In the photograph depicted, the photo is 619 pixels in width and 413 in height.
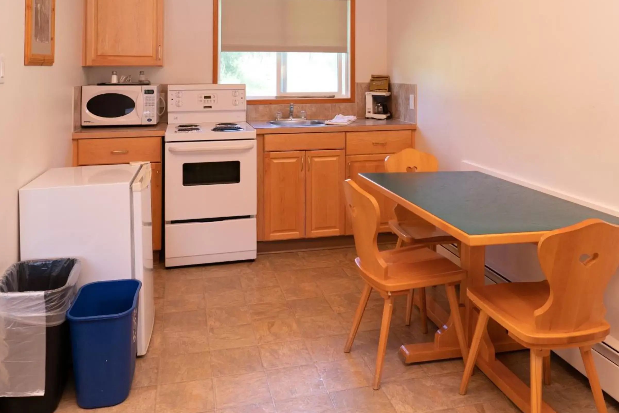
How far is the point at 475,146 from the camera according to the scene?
11.0 ft

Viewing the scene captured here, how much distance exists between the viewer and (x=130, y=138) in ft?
12.5

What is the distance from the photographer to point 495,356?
2.58 m

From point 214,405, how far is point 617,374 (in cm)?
155

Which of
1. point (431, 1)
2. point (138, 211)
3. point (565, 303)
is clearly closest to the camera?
point (565, 303)

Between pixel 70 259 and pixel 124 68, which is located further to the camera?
pixel 124 68

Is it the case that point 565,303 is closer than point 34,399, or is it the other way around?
point 565,303

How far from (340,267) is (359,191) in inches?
66.8

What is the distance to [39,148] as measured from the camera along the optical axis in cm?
284

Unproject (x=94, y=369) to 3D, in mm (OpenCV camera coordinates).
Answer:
(-816, 619, 2259)

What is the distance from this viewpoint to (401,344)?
282 centimetres

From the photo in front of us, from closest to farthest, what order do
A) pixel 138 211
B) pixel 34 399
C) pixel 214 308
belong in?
1. pixel 34 399
2. pixel 138 211
3. pixel 214 308

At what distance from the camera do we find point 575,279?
1.81 metres

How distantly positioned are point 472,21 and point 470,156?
780 mm

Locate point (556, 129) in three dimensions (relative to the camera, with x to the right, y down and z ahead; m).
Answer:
(1.11, -0.35, 2.59)

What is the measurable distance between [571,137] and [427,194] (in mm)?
665

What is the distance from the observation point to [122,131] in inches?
151

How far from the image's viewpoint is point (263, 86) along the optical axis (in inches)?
184

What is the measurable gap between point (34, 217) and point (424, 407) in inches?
69.4

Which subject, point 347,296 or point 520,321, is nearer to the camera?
point 520,321

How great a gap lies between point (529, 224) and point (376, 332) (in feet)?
3.69

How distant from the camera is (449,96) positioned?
3.66 m

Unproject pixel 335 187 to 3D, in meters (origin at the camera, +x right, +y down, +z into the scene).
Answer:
(0.19, -0.14, 4.22)
